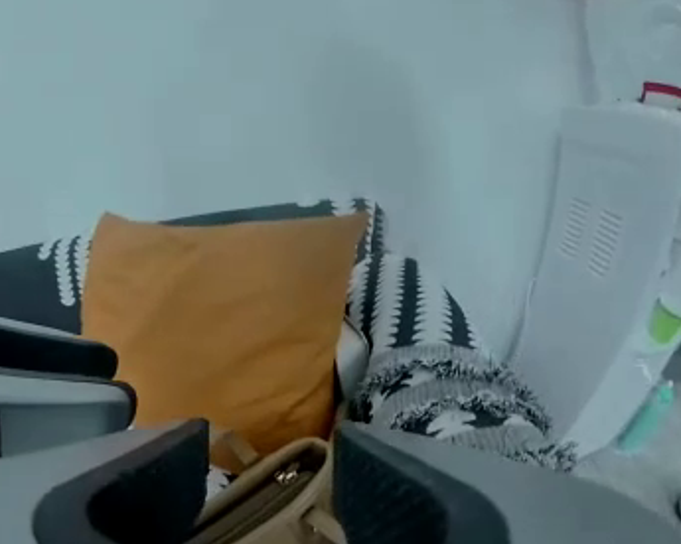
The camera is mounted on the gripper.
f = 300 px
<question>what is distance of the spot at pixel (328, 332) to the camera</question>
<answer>372 millimetres</answer>
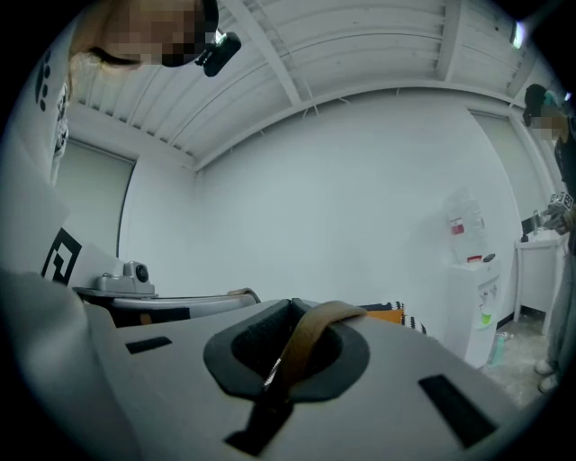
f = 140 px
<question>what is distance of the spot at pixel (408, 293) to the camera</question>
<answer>793 millimetres</answer>
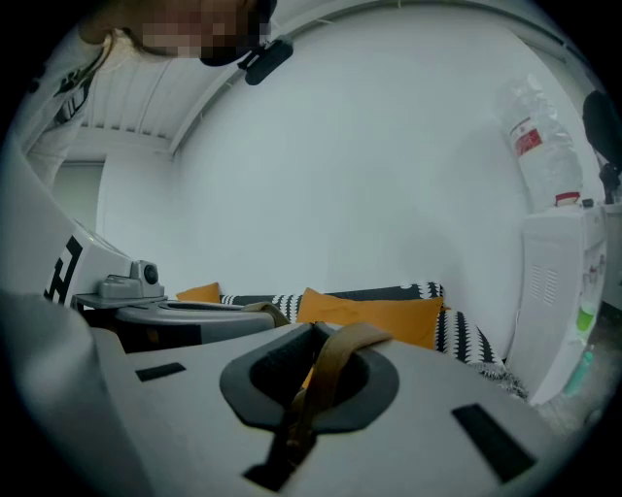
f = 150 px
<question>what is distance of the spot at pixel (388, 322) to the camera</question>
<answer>354 millimetres</answer>
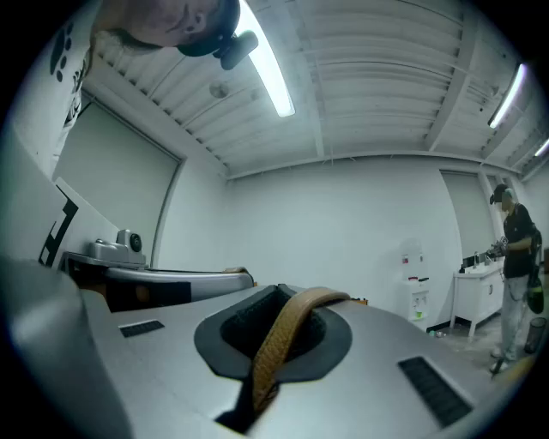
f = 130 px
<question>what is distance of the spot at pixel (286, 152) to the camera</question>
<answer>2152 millimetres</answer>
